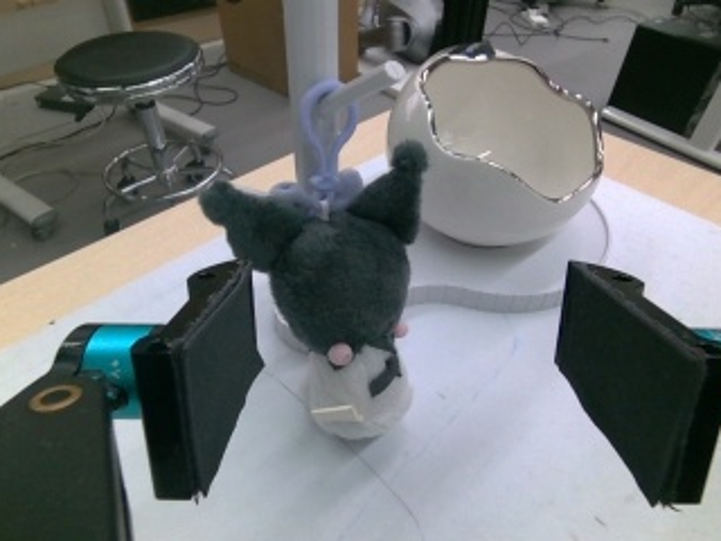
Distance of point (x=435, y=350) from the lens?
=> Roughly 277 mm.
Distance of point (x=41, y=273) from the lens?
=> Roughly 333 mm.
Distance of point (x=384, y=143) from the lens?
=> Roughly 470 mm.
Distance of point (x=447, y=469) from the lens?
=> Roughly 228 mm.
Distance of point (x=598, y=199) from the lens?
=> Roughly 386 mm.
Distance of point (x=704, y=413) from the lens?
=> Roughly 69 mm.
